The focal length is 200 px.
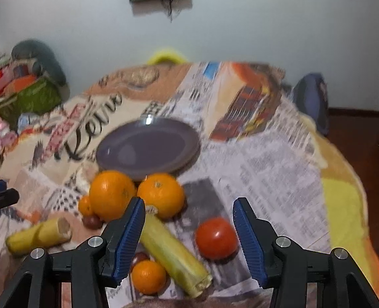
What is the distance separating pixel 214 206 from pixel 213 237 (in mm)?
72

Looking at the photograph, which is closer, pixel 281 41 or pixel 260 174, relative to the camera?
pixel 260 174

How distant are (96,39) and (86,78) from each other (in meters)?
0.339

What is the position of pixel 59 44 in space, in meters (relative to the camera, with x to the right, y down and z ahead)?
(-1.044, -0.878, 1.236)

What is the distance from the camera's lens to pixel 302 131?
376 mm

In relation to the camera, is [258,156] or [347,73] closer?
[258,156]

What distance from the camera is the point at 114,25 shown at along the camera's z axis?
1182 millimetres

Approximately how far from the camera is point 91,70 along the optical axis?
4.584 feet

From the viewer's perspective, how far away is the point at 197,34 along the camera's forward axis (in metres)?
1.219

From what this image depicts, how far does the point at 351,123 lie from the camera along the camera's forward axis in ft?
4.568

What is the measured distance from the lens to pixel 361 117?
1.447 metres

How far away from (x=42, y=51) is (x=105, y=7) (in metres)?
0.603

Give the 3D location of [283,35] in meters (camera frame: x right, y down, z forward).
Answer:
(0.660, -0.827, 1.151)

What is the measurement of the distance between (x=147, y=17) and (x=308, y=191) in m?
1.400

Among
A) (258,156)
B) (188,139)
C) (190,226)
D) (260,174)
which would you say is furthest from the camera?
(188,139)

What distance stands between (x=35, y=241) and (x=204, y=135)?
34.7cm

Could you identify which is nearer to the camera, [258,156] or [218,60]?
[258,156]

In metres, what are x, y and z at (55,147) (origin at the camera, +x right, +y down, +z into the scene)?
(-0.318, -0.014, 0.411)

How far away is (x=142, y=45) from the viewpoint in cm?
128.2

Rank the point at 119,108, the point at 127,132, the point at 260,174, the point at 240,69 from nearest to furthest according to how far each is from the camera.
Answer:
1. the point at 260,174
2. the point at 127,132
3. the point at 119,108
4. the point at 240,69

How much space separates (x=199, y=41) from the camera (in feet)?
4.096

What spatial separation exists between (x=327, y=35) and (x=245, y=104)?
1320 millimetres

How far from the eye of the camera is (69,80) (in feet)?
4.707
